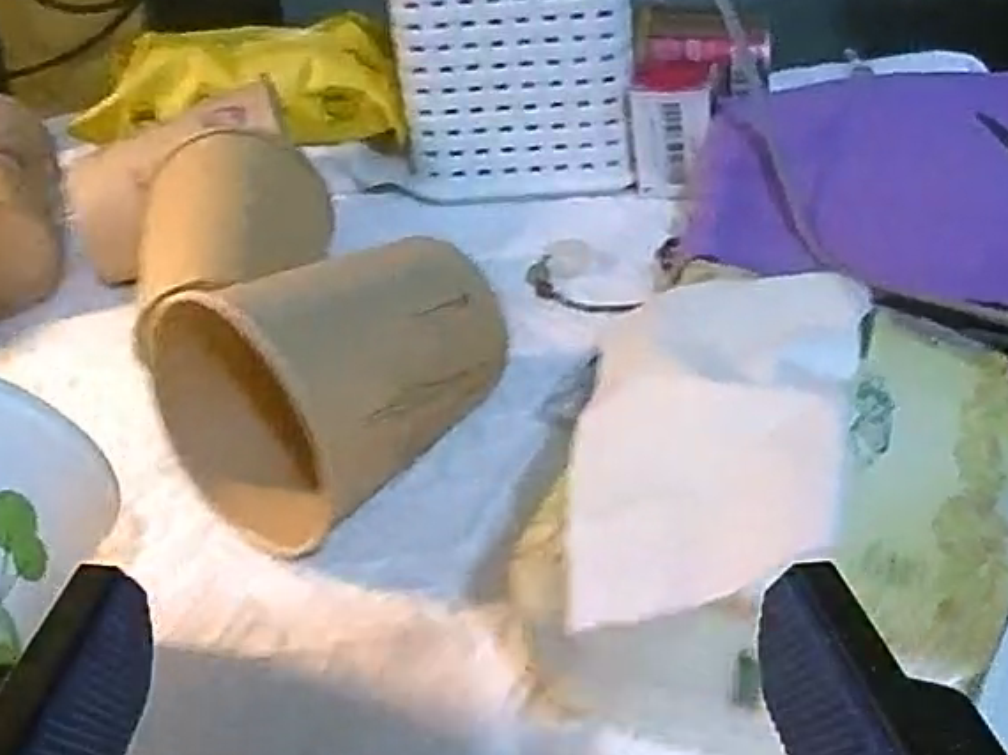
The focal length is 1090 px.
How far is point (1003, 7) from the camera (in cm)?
70.9
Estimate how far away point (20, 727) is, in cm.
8.6
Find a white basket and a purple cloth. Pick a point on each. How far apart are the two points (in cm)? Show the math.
White basket: pixel (515, 62), depth ≈ 43.5 cm
Purple cloth: pixel (931, 177), depth ≈ 37.2 cm
Offset across the image ≈ 15.8 cm
Depth offset = 43.5 - 37.2 = 6.3 cm
Distance = √(offset across the image² + depth offset²) = √(15.8² + 6.3²) = 17.0 cm
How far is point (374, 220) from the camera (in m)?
0.452
